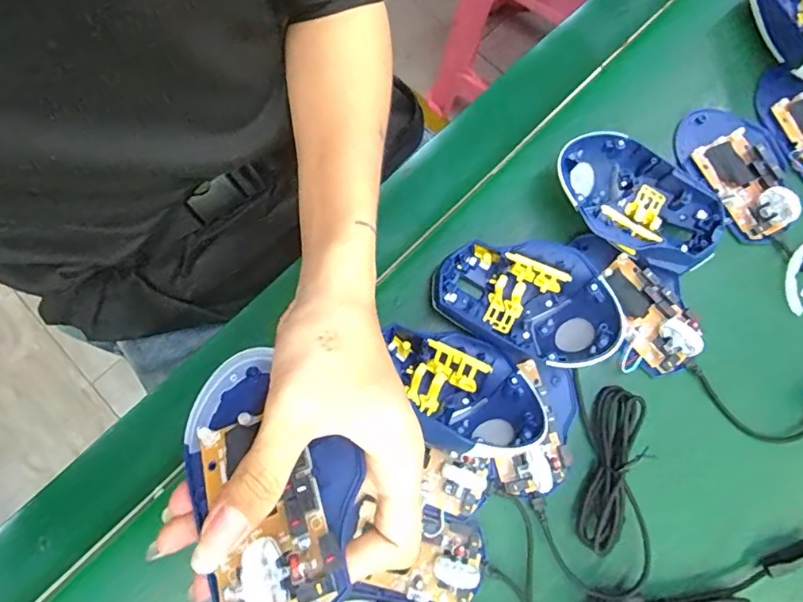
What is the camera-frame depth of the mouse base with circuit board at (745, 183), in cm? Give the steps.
Edge pixels: (692, 112), (786, 228)
Actual size parallel to the image plane ≈ 11.1 cm
Size in pixels = √((786 - 692)² + (228 - 112)²) = 149 px
Focal length ≈ 490 px
Distance = focal length × actual size / size in pixels = 490 × 11.1 / 149 = 36.5 cm
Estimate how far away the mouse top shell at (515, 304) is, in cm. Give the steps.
Edge pixels: (438, 266), (622, 342)
Actual size parallel to the image plane ≈ 13.2 cm
Size in pixels = √((622 - 438)² + (342 - 266)²) = 199 px
Distance = focal length × actual size / size in pixels = 490 × 13.2 / 199 = 32.5 cm
